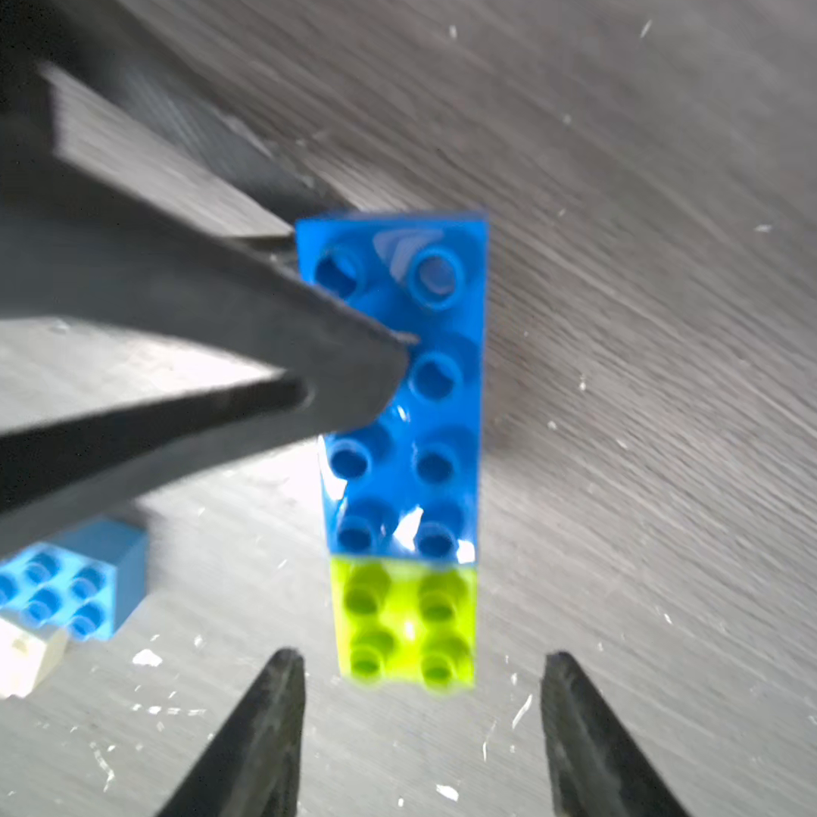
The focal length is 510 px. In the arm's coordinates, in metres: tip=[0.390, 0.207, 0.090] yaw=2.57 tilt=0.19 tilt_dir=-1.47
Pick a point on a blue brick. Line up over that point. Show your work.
Blue brick: pixel (427, 519)
Going straight down, the gripper lands at: (479, 627)
Offset right in the picture ≈ -0.010 m
Offset up in the picture ≈ 0.025 m
Picture right, in the arm's axes = (cos(yaw), sin(yaw)) = (cos(2.57), sin(2.57)) = (-0.841, 0.541)
Picture up, in the arm's axes = (-sin(yaw), cos(yaw)) = (-0.541, -0.841)
Move = offset right · picture right + offset up · picture up = -0.010 · (-0.841, 0.541) + 0.025 · (-0.541, -0.841) = (-0.005, -0.026) m
Target = tip + move = (0.390, 0.207) + (-0.005, -0.026) = (0.385, 0.181) m
Length of the move = √((-0.005)² + (-0.026)²) = 0.026 m
Lined up before moving (within 0.02 m)? 0.026 ≥ 0.02, so no
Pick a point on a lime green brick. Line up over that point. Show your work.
Lime green brick: pixel (401, 601)
Going straight down, the gripper lands at: (479, 627)
Offset right in the picture ≈ -0.016 m
Offset up in the picture ≈ 0.005 m
Picture right, in the arm's axes = (cos(yaw), sin(yaw)) = (cos(2.57), sin(2.57)) = (-0.841, 0.541)
Picture up, in the arm's axes = (-sin(yaw), cos(yaw)) = (-0.541, -0.841)
Move = offset right · picture right + offset up · picture up = -0.016 · (-0.841, 0.541) + 0.005 · (-0.541, -0.841) = (0.011, -0.013) m
Target = tip + move = (0.390, 0.207) + (0.011, -0.013) = (0.401, 0.194) m
Length of the move = √(0.011² + (-0.013)²) = 0.017 m
Lined up before moving (within 0.02 m)? 0.017 < 0.02, so yes
